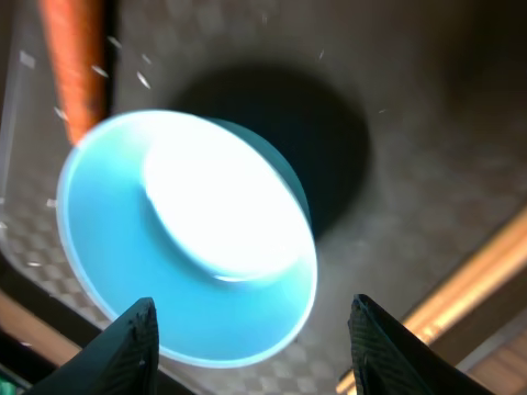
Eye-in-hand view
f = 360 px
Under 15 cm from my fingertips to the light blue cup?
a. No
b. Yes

b

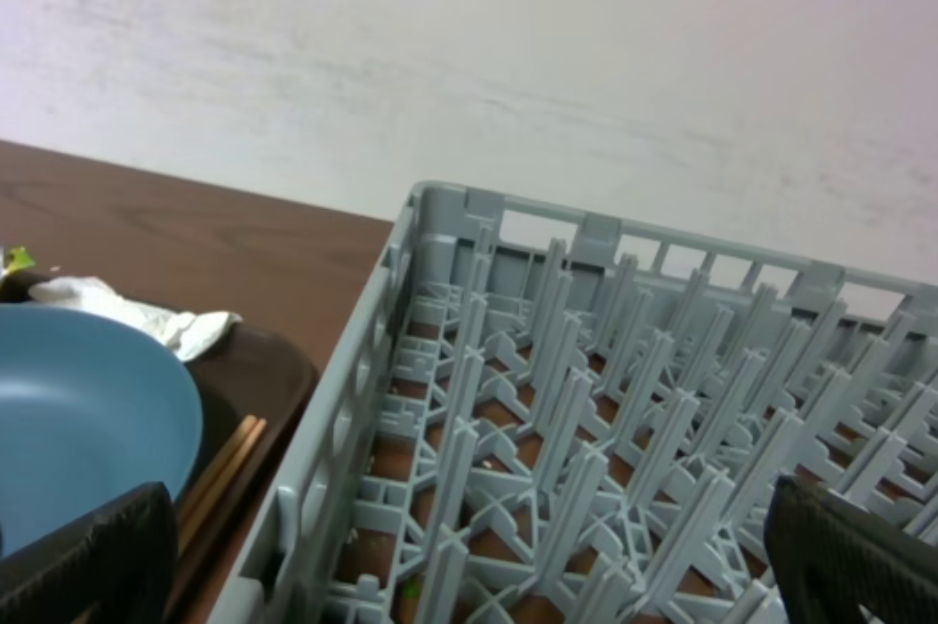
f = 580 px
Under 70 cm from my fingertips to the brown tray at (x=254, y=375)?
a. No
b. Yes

b

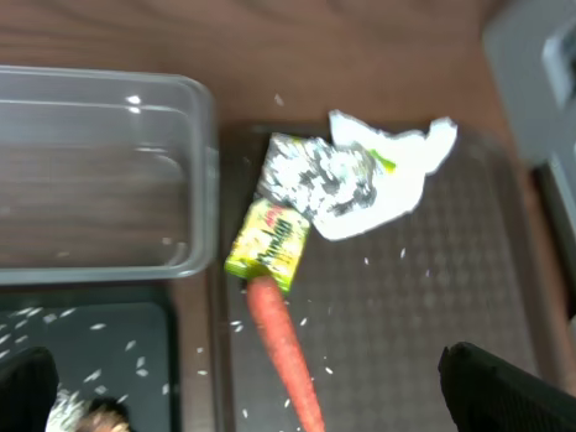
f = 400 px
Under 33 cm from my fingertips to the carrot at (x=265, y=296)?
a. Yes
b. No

a

